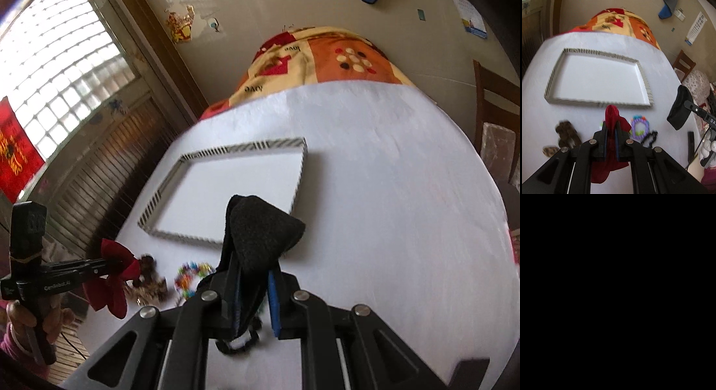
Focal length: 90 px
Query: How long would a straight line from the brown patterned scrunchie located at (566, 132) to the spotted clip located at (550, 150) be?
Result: About 6.1 cm
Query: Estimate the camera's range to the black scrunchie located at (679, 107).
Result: About 18.8 cm
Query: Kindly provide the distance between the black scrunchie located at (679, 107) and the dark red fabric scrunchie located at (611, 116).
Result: About 17.8 cm
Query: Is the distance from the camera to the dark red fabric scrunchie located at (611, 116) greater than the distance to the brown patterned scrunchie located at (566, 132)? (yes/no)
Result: No
